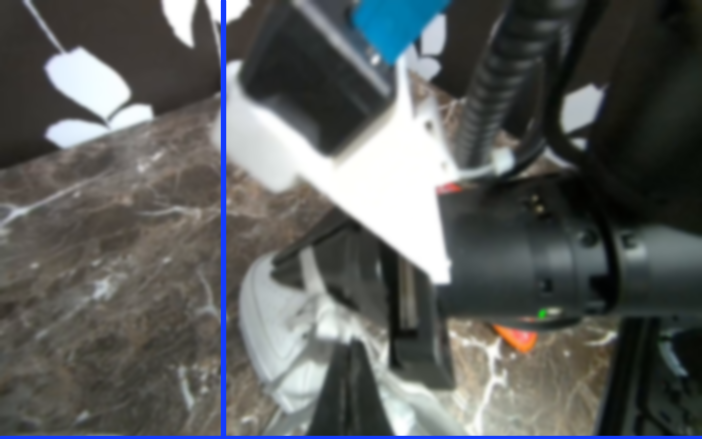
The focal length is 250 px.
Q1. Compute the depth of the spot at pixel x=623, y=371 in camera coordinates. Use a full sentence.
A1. In this image, the depth of the spot at pixel x=623, y=371 is roughly 30.0 centimetres.

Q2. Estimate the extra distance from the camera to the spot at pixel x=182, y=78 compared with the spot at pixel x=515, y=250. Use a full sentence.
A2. The difference in camera distance, the spot at pixel x=182, y=78 minus the spot at pixel x=515, y=250, is 34.3 centimetres.

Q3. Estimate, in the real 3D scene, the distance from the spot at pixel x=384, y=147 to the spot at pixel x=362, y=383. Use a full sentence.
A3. The Euclidean distance from the spot at pixel x=384, y=147 to the spot at pixel x=362, y=383 measures 6.4 centimetres.

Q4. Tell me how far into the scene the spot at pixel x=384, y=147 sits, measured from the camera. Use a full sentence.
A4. From the lens, the spot at pixel x=384, y=147 is about 6.7 centimetres away.

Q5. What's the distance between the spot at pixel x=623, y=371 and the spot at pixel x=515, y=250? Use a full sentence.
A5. Going straight from the spot at pixel x=623, y=371 to the spot at pixel x=515, y=250 covers 38.5 centimetres.

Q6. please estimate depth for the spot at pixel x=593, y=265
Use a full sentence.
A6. Seen from the camera, the spot at pixel x=593, y=265 lies at a depth of 8.4 centimetres.

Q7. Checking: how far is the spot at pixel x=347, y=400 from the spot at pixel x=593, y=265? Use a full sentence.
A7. A string stretched from the spot at pixel x=347, y=400 to the spot at pixel x=593, y=265 would measure 9.1 centimetres.

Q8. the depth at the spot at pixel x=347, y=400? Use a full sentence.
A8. Along the camera's viewing axis, the spot at pixel x=347, y=400 is 6.8 centimetres out.

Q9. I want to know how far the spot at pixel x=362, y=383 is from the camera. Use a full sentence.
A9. The distance from the camera to the spot at pixel x=362, y=383 is 7.2 centimetres.

